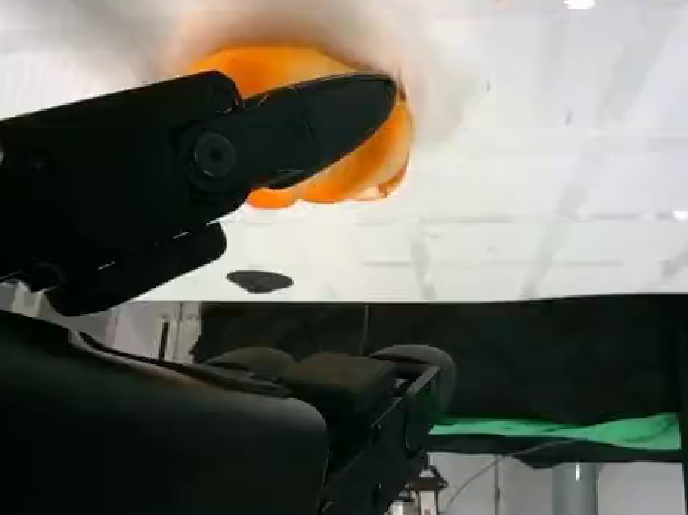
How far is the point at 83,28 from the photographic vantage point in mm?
203

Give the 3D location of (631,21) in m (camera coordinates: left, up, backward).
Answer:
(-0.091, 0.075, -0.184)

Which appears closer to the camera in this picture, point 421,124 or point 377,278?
point 421,124

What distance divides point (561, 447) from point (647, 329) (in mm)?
410

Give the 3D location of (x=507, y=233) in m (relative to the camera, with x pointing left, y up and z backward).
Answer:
(-0.105, 0.015, -0.376)

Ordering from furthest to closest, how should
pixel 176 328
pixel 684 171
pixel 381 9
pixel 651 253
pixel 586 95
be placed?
pixel 176 328 > pixel 651 253 > pixel 684 171 > pixel 586 95 > pixel 381 9

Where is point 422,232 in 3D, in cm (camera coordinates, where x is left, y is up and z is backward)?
(-5.2, 1.6, -38.2)

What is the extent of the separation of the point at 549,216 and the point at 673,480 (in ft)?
4.46

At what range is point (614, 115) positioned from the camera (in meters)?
0.24

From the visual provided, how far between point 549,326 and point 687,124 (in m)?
0.63

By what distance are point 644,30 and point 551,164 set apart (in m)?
0.10

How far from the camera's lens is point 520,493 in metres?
1.51

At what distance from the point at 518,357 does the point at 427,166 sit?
2.031 feet

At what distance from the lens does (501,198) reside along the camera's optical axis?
32.3cm

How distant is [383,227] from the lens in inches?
14.96

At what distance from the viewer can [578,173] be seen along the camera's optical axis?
28.8 centimetres

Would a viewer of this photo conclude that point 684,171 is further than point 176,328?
No

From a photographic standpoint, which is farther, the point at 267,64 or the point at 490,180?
the point at 490,180

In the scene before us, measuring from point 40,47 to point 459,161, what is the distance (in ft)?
0.61

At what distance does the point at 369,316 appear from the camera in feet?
2.95

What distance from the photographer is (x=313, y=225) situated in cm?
38.0

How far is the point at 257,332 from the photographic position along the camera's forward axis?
94.5 cm

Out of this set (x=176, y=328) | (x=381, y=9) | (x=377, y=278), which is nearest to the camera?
(x=381, y=9)
